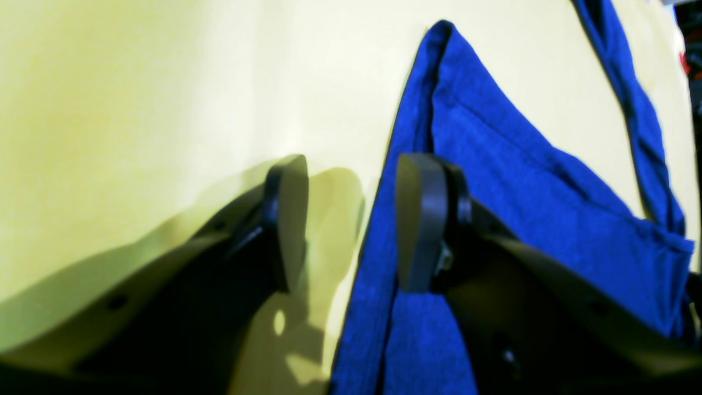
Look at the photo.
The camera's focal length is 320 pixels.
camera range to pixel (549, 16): 27.6 cm.
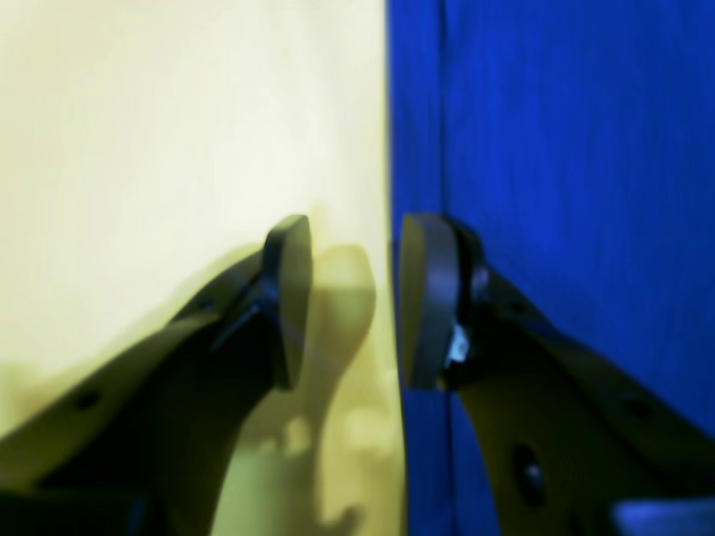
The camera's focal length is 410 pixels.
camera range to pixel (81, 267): 11.4 cm.
